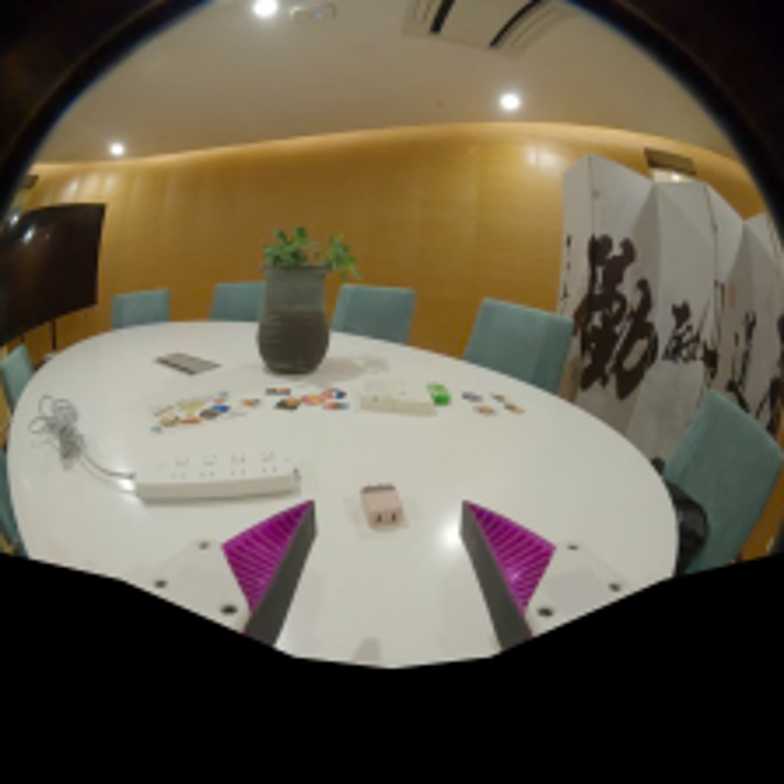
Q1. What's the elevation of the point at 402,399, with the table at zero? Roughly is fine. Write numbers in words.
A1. twenty-six millimetres

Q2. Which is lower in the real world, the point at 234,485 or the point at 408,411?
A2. the point at 408,411

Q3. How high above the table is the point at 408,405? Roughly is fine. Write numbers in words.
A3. sixteen millimetres

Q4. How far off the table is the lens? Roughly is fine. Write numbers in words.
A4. two hundred fifty-nine millimetres

